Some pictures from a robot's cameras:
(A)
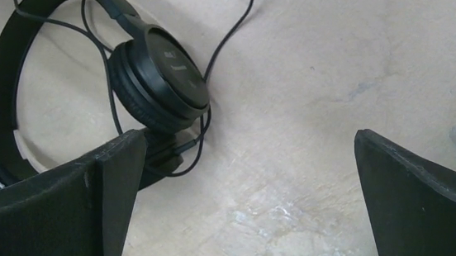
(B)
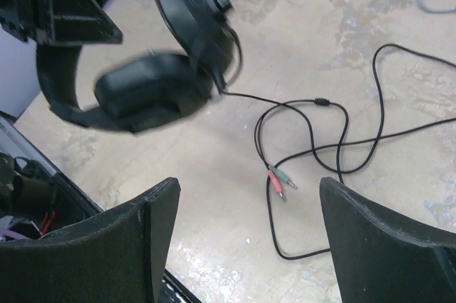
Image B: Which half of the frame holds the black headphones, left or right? left
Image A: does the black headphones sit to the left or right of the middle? left
